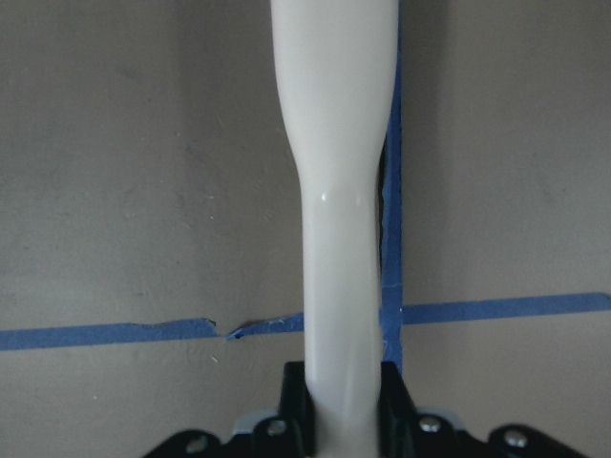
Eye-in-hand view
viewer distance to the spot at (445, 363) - 21.7cm.
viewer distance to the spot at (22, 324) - 20.4cm.
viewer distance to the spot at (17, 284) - 19.9cm.
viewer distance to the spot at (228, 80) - 18.3cm.
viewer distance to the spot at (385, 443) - 13.7cm.
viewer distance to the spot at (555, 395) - 22.5cm.
